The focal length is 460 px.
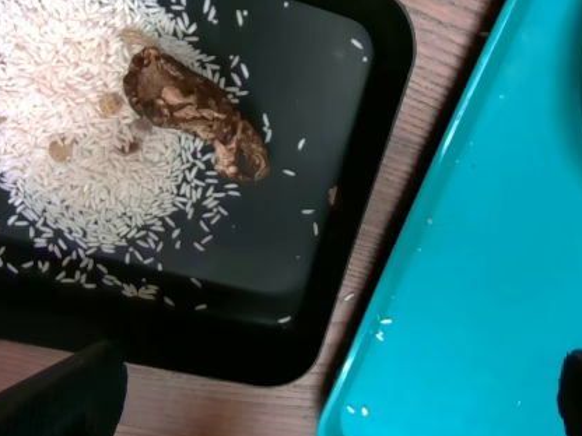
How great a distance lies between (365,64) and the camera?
0.210m

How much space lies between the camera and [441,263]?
243mm

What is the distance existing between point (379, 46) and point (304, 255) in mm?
111

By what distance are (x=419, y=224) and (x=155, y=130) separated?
13.7 centimetres

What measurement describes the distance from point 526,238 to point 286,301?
13.7 centimetres

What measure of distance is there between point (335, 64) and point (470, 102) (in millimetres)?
67

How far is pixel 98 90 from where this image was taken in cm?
21.2

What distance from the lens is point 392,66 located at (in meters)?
0.195

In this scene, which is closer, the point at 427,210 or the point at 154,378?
the point at 427,210

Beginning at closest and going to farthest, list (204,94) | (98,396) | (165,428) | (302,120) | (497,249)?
(98,396) < (204,94) < (302,120) < (497,249) < (165,428)

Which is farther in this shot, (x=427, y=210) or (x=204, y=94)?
(x=427, y=210)

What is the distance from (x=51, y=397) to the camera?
3.06 inches

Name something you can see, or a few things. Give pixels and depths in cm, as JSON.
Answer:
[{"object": "black tray", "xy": [364, 67], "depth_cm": 21.1}, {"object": "bump there could scatter rice", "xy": [35, 108], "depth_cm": 21.7}]

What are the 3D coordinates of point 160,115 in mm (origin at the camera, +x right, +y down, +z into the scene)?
(-54, -43, 197)

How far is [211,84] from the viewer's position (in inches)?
8.07

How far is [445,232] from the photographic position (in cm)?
23.7

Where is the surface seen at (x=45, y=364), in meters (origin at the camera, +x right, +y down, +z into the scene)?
(-0.133, 0.080, 0.267)

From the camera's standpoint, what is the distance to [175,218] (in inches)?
9.31
